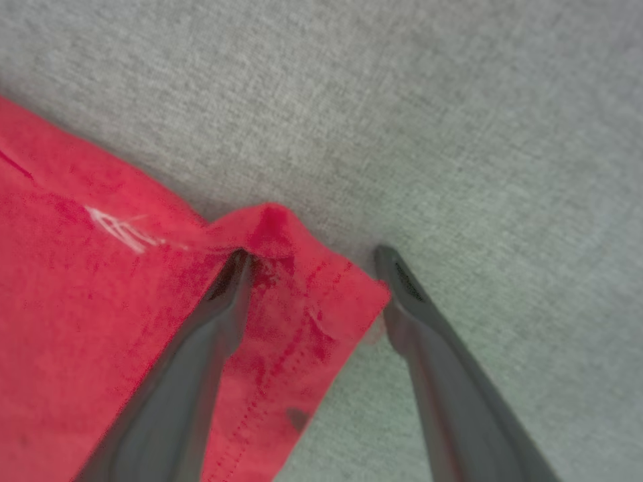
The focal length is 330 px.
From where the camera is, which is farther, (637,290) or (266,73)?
(637,290)

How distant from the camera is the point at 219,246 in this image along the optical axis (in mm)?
86

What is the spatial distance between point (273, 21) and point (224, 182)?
0.040 m

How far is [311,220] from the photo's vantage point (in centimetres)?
8.8

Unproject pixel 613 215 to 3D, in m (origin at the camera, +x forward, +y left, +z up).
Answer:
(0.093, -0.083, 0.007)

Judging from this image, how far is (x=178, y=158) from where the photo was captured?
8.2 cm

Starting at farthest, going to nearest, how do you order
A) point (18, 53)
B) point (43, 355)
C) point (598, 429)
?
point (598, 429) → point (43, 355) → point (18, 53)

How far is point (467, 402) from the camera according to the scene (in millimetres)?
63

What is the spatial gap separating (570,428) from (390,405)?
0.218 ft

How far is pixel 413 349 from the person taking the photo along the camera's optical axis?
3.01 inches

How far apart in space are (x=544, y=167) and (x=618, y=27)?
39 millimetres

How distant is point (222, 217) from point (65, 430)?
0.093 meters

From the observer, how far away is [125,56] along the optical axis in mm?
75

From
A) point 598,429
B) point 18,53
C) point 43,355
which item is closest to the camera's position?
point 18,53

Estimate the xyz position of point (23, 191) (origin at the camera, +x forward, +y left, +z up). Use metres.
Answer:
(0.081, 0.079, 0.013)

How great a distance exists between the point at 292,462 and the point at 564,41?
149 mm

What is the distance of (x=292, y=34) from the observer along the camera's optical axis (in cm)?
7.6

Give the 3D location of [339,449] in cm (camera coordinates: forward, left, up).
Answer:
(11.2, -0.6, -7.1)

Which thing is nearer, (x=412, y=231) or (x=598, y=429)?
(x=412, y=231)

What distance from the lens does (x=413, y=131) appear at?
83 millimetres

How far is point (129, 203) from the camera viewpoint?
0.263 ft

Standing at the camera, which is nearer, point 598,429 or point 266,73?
point 266,73

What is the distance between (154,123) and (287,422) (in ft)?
0.312
